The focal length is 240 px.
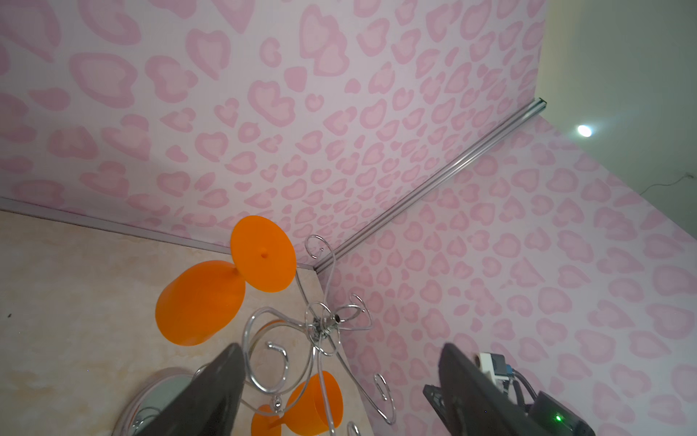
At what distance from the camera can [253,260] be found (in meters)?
0.23

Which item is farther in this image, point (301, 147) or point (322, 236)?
point (322, 236)

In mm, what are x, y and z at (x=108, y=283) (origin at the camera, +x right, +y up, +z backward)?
(-391, -104, -413)

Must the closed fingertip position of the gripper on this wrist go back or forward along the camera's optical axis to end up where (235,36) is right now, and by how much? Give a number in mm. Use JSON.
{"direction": "forward", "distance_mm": 267}

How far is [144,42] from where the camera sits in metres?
0.32

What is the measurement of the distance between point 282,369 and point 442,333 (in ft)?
1.64

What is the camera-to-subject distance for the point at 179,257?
54.4 cm

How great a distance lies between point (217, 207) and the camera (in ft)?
1.91

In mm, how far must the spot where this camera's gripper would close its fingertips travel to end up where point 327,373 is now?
442

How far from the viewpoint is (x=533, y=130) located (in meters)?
0.78

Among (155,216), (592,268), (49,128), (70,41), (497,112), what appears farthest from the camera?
(497,112)

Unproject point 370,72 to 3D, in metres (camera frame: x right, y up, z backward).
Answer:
(0.063, 0.277, -0.496)

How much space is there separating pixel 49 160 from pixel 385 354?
3.038ft

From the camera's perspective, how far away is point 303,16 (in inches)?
14.94

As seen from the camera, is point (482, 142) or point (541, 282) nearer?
point (541, 282)

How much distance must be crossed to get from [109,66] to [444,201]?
88.2 cm

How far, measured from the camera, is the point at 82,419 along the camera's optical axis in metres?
0.31

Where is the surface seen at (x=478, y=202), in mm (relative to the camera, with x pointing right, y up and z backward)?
(466, 48, -812)

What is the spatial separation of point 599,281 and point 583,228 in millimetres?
132

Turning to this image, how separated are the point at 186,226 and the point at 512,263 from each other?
90.3 centimetres

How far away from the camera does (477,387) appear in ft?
0.23

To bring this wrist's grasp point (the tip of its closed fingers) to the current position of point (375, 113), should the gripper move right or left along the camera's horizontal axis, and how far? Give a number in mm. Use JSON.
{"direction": "right", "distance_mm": 87}

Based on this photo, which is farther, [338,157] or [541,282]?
[541,282]

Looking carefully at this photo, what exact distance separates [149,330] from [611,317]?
102.2 cm

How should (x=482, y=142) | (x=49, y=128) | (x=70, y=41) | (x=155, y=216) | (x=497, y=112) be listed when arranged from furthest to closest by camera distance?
(x=482, y=142) → (x=497, y=112) → (x=155, y=216) → (x=49, y=128) → (x=70, y=41)

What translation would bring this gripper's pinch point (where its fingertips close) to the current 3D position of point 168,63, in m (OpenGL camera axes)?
(-0.244, 0.259, -0.256)

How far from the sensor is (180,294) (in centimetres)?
27.4
